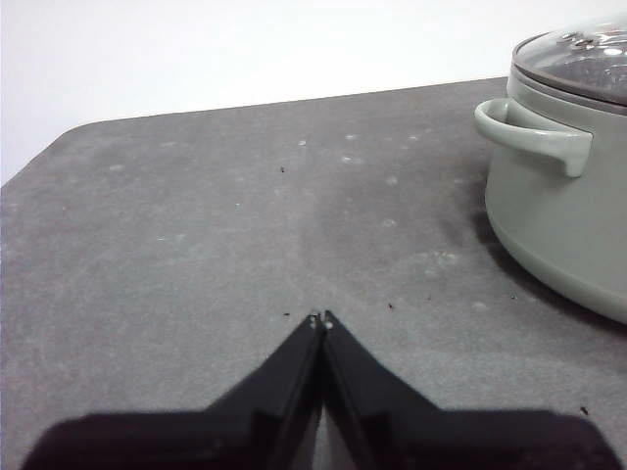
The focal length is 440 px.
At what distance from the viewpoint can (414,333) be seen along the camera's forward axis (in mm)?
284

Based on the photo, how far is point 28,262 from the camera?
388mm

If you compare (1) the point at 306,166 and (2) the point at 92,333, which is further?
(1) the point at 306,166

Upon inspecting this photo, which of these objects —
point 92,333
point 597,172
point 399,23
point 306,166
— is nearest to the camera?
point 597,172

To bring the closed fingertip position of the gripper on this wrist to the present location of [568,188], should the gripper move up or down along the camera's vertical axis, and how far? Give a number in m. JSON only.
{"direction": "up", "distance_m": 0.053}

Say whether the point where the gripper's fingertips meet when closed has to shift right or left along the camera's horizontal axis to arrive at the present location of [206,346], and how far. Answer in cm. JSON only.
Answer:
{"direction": "left", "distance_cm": 7.4}

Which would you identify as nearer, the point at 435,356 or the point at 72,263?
the point at 435,356

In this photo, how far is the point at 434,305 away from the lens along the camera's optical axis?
0.997 feet

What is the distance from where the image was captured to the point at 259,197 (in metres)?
0.46

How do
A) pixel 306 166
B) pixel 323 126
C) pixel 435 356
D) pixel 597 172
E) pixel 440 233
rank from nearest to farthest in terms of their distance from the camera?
1. pixel 597 172
2. pixel 435 356
3. pixel 440 233
4. pixel 306 166
5. pixel 323 126

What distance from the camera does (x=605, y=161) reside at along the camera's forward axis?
224 millimetres

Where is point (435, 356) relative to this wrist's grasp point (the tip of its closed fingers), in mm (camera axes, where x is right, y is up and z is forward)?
(68, -46, 134)

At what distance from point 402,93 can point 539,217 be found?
0.51 meters

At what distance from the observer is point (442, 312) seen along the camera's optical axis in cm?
29.7

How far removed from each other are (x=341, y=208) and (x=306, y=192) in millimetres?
52

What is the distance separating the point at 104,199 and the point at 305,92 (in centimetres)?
39.9

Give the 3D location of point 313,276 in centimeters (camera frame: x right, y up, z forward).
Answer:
(-0.5, -3.1, 34.0)

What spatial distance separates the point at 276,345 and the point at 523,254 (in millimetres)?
171

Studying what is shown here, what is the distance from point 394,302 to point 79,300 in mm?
236

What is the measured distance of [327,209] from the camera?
426 mm

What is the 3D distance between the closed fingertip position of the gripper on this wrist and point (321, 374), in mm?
20

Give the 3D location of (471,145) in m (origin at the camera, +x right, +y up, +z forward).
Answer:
(0.177, 0.107, 0.525)

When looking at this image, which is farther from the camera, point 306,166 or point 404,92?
point 404,92

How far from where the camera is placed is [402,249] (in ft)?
1.19

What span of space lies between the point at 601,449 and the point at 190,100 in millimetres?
769

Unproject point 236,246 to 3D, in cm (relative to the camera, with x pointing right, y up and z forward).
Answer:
(-7.3, -0.9, 38.4)

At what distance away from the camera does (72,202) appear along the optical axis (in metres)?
0.48
